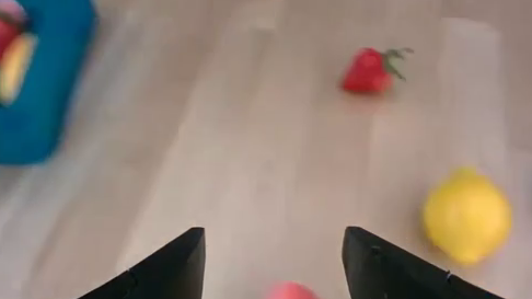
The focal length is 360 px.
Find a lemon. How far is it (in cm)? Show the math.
Position in the image: (467, 207)
Endpoints: (437, 247), (497, 187)
Size in pixels = √((497 − 437)² + (247 − 187)²) = 85 px
True size ≈ 4.7 cm
Distance from the camera = focal length × true size / size in pixels = 360 × 4.7 / 85 = 19.9 cm
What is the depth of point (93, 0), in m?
0.334
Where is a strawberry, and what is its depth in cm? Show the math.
Position in the image: (370, 73)
Endpoints: (377, 50), (377, 92)
Size in pixels = 92 − 50 = 42 px
True size ≈ 3.1 cm
Distance from the camera = focal length × true size / size in pixels = 360 × 3.1 / 42 = 26.6 cm
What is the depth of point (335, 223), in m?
0.230
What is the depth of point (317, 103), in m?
0.276
